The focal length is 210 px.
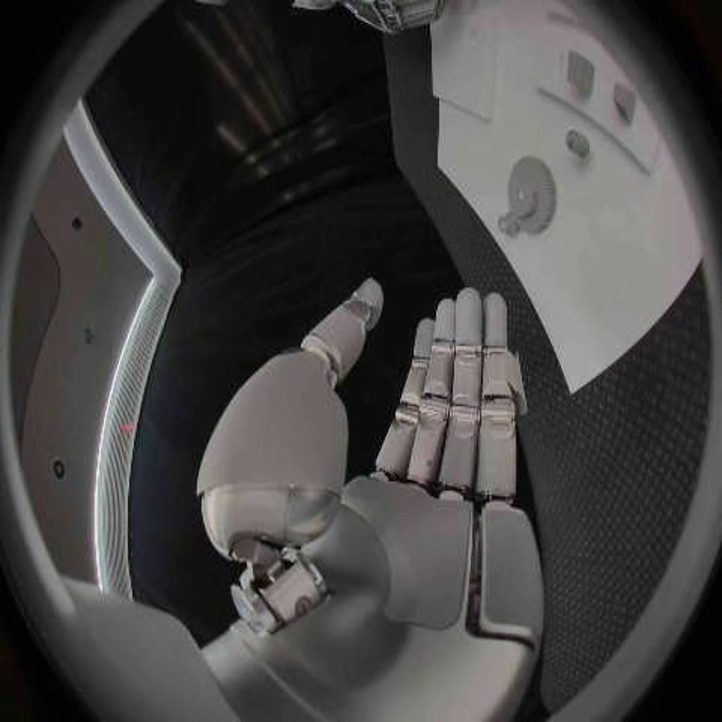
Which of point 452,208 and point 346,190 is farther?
point 346,190

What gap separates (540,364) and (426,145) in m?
0.38

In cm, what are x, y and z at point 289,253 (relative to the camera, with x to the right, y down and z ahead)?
(-42.3, -48.7, 106.2)

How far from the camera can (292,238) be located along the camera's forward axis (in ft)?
3.64

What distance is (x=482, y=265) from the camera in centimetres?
26.1

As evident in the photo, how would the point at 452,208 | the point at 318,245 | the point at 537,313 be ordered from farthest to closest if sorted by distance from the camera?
the point at 318,245 → the point at 452,208 → the point at 537,313

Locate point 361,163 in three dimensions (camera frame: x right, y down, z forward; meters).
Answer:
(-0.017, -0.957, 1.029)

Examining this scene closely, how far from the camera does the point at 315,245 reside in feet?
3.30

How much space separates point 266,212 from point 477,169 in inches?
59.01

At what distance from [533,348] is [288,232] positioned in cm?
132.8

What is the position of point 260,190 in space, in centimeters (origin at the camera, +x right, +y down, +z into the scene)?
(-70.9, -93.9, 112.6)

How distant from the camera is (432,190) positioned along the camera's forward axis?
0.36 m

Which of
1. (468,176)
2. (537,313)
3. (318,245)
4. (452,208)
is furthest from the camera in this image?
(318,245)

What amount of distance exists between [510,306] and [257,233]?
5.041 feet

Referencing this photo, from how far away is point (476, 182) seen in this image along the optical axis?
21.2 centimetres

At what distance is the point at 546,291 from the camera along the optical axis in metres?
0.15

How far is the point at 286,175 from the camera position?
3.555 feet

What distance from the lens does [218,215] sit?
3.798 ft

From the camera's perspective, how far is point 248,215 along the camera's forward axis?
1239 millimetres

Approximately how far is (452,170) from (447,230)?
0.10 m

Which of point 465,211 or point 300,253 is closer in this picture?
point 465,211

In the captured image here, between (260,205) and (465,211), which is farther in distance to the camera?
(260,205)

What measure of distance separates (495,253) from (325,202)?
1203 mm
